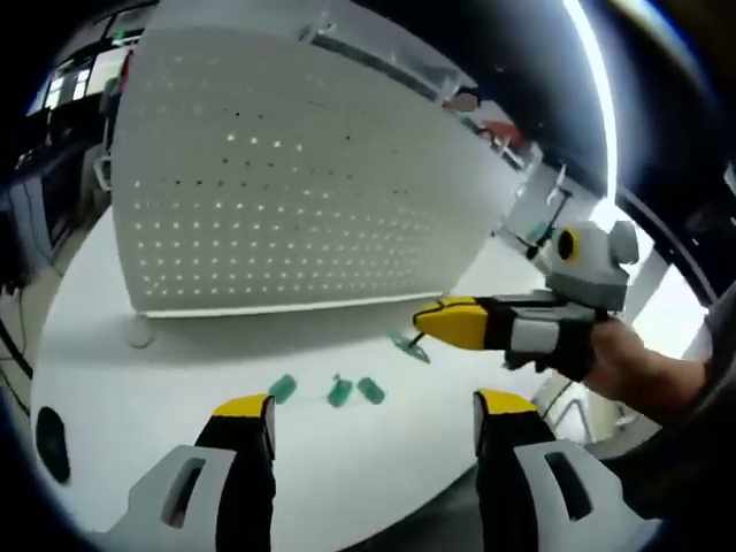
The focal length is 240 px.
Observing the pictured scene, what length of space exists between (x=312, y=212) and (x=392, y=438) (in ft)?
1.051

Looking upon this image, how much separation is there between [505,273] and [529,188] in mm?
4394

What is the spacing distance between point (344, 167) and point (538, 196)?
527.7cm

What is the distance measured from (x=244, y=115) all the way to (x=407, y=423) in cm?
43.2

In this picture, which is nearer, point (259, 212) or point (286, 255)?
point (259, 212)

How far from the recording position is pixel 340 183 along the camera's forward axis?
0.289 m

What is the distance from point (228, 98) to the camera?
0.154 meters

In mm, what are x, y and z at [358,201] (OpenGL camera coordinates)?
(-18, 108, -320)

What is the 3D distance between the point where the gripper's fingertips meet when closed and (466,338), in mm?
67

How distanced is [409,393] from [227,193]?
1.238 feet

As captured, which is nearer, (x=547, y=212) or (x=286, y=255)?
(x=286, y=255)

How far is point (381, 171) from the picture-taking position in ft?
0.995

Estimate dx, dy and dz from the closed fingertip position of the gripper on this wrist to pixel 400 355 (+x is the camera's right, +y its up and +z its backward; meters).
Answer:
(0.054, -0.082, -0.293)

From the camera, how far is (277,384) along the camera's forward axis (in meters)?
0.273

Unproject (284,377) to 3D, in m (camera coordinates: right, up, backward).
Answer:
(-0.113, -0.126, -0.287)

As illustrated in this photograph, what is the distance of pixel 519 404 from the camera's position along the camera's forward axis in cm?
8.3

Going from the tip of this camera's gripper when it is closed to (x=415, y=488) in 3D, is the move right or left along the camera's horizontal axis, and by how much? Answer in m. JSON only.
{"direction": "right", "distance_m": 0.060}

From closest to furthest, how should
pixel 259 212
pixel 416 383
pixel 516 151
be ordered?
pixel 259 212, pixel 416 383, pixel 516 151

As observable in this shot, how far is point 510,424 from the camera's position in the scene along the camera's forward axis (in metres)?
0.071

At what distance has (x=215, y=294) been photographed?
0.986 ft

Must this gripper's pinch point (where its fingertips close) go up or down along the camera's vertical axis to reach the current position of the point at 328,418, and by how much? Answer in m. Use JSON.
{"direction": "down", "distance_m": 0.126}

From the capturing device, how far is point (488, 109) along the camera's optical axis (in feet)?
9.282

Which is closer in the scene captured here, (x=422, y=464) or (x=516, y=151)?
(x=422, y=464)

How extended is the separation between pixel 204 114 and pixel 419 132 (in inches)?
10.40

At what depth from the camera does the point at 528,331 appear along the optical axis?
0.126m

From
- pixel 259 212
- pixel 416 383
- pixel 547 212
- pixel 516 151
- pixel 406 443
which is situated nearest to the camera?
pixel 259 212

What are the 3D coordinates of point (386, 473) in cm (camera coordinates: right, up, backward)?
(1.9, -24.2, -23.8)
